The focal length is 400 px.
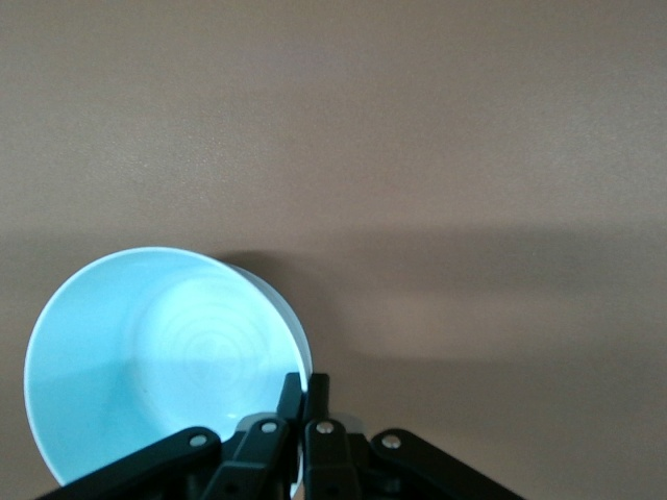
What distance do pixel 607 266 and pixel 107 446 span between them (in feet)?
0.771

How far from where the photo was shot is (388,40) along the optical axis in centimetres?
17.6

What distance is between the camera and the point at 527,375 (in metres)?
0.191

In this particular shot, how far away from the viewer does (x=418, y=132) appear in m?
0.180

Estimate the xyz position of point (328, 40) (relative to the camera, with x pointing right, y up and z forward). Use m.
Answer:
(-0.003, 0.094, 0.177)

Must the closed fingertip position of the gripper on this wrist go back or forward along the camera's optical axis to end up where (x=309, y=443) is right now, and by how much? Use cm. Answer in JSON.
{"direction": "back", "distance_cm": 5.4}

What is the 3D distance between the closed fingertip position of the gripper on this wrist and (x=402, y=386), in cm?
5.3

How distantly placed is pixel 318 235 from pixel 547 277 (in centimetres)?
10.8

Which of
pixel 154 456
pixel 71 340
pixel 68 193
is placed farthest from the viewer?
pixel 68 193

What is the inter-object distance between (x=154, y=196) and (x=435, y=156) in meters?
0.131

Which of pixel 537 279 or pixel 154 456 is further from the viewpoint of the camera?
pixel 537 279

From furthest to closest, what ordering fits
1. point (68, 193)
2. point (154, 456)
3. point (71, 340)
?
point (68, 193) > point (71, 340) > point (154, 456)

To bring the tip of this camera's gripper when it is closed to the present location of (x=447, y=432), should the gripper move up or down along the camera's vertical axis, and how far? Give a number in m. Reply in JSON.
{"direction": "down", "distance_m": 0.029}

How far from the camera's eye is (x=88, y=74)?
7.24 inches

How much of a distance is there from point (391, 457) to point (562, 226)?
0.135 m

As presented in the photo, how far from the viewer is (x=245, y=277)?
153mm

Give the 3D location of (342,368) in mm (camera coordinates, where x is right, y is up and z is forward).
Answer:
(3, -56, 195)

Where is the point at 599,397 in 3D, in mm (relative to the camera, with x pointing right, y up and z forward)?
(126, -70, 191)

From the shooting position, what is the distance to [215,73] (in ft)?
0.594

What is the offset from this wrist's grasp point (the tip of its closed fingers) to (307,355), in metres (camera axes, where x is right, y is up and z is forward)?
(-0.001, 0.016, 0.004)

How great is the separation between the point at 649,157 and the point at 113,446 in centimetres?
26.6

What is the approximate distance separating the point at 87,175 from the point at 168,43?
2.85 inches

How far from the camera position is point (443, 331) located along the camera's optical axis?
191 mm

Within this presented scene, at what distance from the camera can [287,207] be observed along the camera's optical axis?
0.614 ft

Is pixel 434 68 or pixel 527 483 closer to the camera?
pixel 434 68

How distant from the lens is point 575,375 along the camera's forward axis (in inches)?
7.49

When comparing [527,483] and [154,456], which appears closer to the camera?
[154,456]
